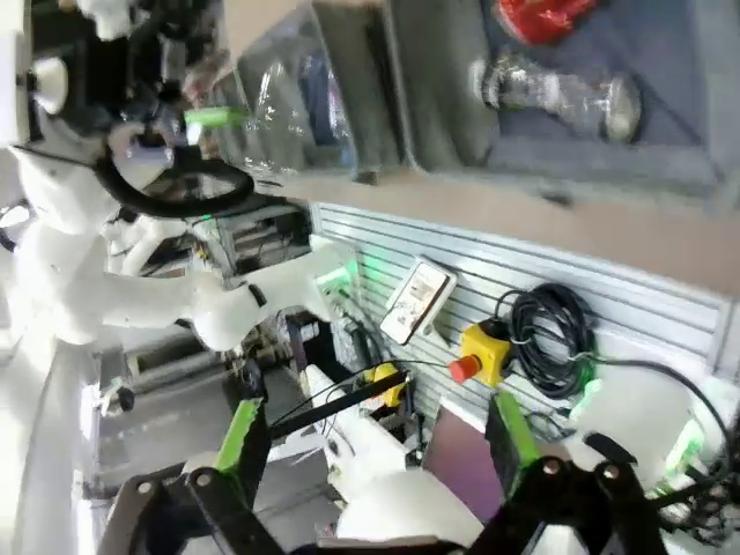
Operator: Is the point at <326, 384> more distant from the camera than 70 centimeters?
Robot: Yes.
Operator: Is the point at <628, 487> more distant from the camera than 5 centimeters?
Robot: Yes.
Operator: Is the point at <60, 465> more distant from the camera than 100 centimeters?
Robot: Yes.
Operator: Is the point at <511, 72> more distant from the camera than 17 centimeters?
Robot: Yes.
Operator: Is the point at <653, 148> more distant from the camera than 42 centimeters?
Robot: No.
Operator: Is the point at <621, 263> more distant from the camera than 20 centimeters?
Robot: Yes.
